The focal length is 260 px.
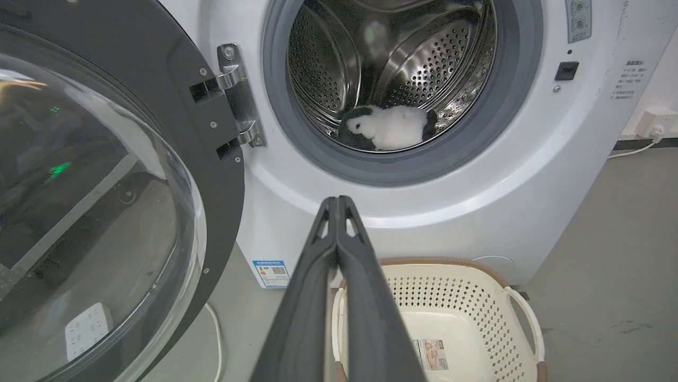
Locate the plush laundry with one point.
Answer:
(389, 128)

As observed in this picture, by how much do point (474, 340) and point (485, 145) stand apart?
0.395m

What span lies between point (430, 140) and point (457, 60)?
0.889 ft

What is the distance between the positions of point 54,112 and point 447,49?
674mm

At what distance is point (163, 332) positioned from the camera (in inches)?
9.21

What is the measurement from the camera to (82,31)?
18.8cm

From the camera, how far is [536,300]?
55.6 cm

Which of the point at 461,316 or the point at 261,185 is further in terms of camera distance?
the point at 461,316

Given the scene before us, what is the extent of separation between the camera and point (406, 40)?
0.613 metres

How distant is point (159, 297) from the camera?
0.284m

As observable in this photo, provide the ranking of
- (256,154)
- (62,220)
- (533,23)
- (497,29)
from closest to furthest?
(62,220) → (533,23) → (497,29) → (256,154)

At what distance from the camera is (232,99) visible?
0.347 meters

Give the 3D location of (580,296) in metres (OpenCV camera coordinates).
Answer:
(0.545, 0.249, 0.547)

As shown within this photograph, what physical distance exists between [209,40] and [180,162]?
15.5 centimetres

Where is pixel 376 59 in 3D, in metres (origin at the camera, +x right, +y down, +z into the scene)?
(0.103, -0.312, 0.644)

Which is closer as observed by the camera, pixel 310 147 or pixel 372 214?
pixel 310 147

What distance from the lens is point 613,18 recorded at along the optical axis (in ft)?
0.837

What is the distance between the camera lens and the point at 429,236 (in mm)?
470
